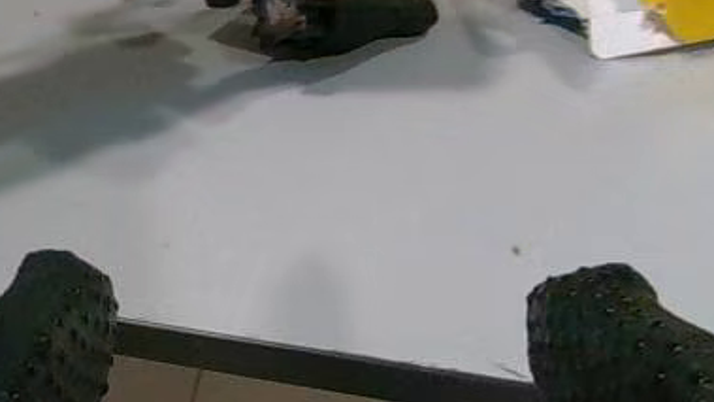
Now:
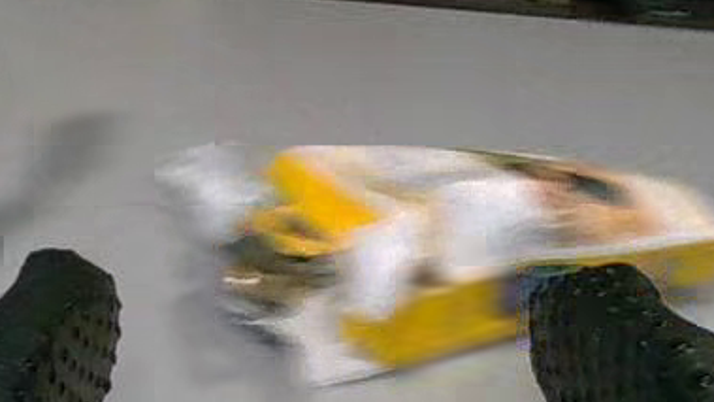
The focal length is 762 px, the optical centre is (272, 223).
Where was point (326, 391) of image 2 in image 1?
[619, 63]
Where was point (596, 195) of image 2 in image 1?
out of view
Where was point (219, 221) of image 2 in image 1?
out of view
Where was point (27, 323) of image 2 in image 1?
on the gripper
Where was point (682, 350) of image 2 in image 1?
on the gripper
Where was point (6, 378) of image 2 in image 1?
on the gripper
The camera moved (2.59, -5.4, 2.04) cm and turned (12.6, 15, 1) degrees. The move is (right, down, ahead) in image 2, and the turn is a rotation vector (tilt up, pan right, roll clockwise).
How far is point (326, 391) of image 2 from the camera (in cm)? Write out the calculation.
Match in image 1: (619, 63)
Lens distortion: small
Without the rotation = (619, 63) rotated by (-12.6, -15, -1) degrees = (393, 236)
Shift in y = 236 − 391 = -155 px
Pixels from centre = 236 − 223 = 13 px
Depth = (focal length × move down − pixels from centre × move ahead) / shift = (762 × (-5.4) − 13 × 2.04) / (-155) = (-4114.8 − 26.52) / (-155) = -4141.32 / (-155) = 26.7 cm
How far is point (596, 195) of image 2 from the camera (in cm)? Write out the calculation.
Match in image 1: out of view, so can't triangulate
Depth ≈ 29.1 cm
